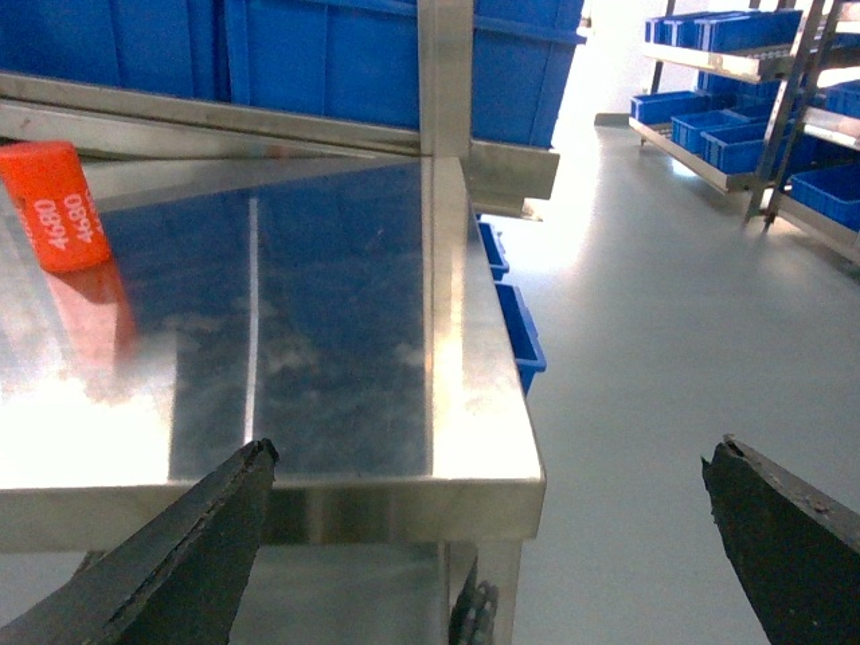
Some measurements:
Give the depth of the capacitor seen at (53,206) relative to the camera. Approximately 0.372m.
In this picture, the capacitor seen at (53,206) is left of the gripper or right? Left.
